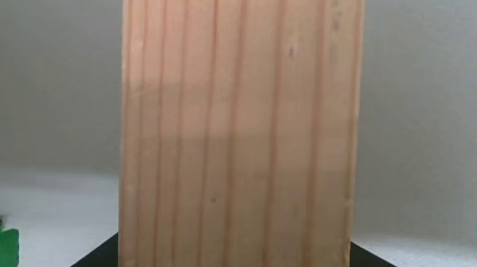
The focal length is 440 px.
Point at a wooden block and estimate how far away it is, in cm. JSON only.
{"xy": [243, 42], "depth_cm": 6.8}
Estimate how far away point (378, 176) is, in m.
0.124
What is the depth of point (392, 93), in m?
0.121
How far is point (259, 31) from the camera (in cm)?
6.7
